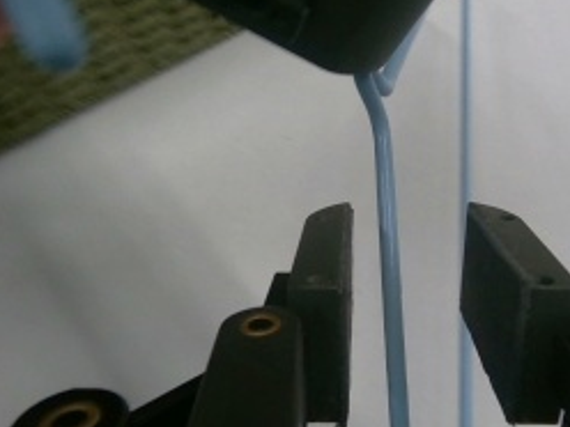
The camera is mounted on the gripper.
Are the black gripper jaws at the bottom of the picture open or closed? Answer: The gripper jaws are open.
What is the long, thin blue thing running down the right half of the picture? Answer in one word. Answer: Cable
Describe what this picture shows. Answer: A black gripper is held open around a blue cable above a whitish surface, with another dark object at the top and a green woven material in the upper left corner.
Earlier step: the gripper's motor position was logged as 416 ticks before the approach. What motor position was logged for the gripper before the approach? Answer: The logged motor position was 416 ticks.
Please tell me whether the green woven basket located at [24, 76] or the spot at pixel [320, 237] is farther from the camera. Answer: the green woven basket located at [24, 76]
